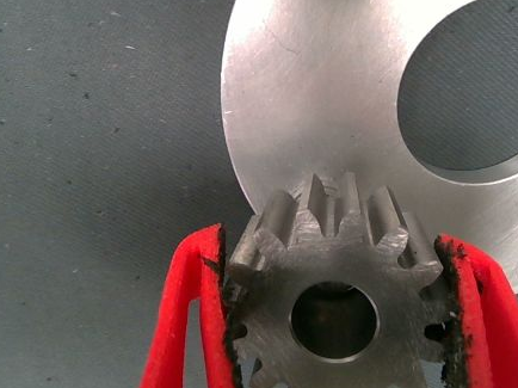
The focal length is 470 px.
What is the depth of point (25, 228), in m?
0.133
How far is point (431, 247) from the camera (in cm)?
8.3
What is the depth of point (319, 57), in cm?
11.2
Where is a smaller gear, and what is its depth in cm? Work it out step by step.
Pixel: (335, 271)
Edge pixels: (235, 301), (445, 288)
Apparent size = sqrt((445 - 235)^2 + (301 - 288)^2) = 210 px
Physical size: about 3.7 cm
Depth = focal length * physical size / apparent size = 470 * 3.7 / 210 = 8.3 cm
